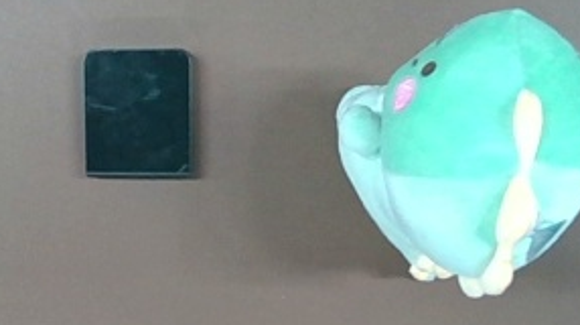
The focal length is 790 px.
Operator: Give me the range from the camera to the phone. Reply in plain English.
Robot: Its depth is about 0.520 m.
Operator: Determine the physical width of the phone. Reply in plain English.
Robot: About 0.074 m.
